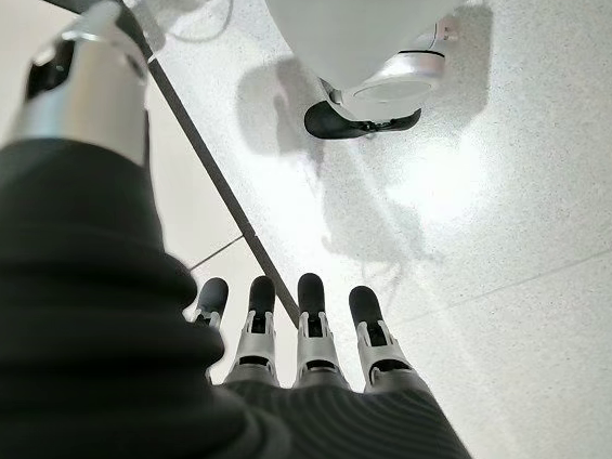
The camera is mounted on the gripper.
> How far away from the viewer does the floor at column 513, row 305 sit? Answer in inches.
About 24.4in
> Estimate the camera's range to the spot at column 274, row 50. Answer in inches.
About 23.6in
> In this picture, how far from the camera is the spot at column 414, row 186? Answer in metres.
About 0.607m
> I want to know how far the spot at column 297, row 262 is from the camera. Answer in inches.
About 26.5in
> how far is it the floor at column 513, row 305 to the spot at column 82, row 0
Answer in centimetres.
About 82.4cm
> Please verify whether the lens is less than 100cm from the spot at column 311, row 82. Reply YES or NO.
YES
